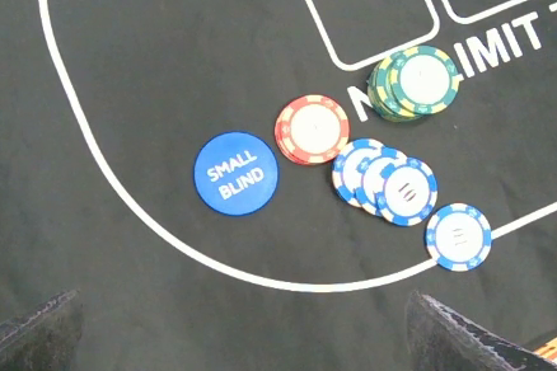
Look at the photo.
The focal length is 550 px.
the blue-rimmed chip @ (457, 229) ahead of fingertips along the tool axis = 128 millimeters
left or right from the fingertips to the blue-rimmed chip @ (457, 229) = Right
